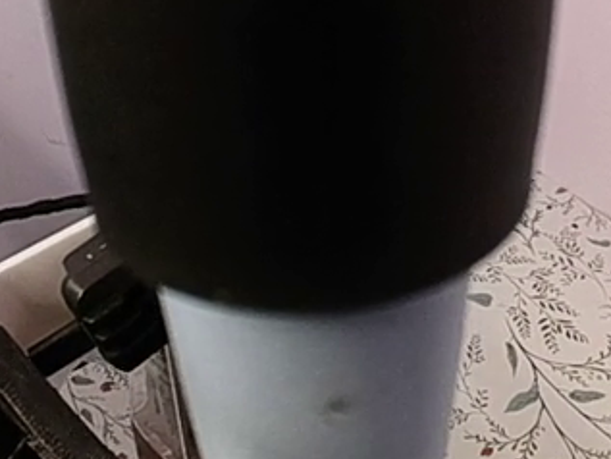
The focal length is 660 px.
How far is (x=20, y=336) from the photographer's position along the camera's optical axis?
0.176m

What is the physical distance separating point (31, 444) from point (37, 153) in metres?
0.595

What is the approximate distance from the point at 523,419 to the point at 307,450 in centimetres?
49.2

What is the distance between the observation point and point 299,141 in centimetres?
3.2

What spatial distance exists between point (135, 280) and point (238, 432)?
0.465 feet

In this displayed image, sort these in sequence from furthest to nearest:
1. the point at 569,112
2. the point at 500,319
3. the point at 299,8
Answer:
the point at 569,112, the point at 500,319, the point at 299,8

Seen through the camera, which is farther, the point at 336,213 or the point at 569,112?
the point at 569,112

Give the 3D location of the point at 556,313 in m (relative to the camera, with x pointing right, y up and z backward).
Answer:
(0.233, -0.082, -0.582)

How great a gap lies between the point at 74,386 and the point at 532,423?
38.6cm

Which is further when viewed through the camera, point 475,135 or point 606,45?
point 606,45

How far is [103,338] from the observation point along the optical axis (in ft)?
0.578

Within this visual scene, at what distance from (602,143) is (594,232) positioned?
9.9 centimetres

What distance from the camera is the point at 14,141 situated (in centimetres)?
64.2

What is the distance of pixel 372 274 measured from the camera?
0.121 ft

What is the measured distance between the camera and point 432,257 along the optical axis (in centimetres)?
3.7

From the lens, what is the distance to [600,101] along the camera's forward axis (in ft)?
2.141

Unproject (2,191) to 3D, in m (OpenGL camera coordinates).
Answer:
(-0.330, 0.035, -0.665)

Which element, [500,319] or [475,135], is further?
[500,319]

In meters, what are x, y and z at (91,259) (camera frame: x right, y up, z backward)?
(-0.062, -0.009, -0.183)

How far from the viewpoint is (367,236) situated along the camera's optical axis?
0.116 feet

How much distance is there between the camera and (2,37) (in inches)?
22.93

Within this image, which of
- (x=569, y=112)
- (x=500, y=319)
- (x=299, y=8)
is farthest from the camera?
(x=569, y=112)

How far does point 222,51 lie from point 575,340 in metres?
0.586
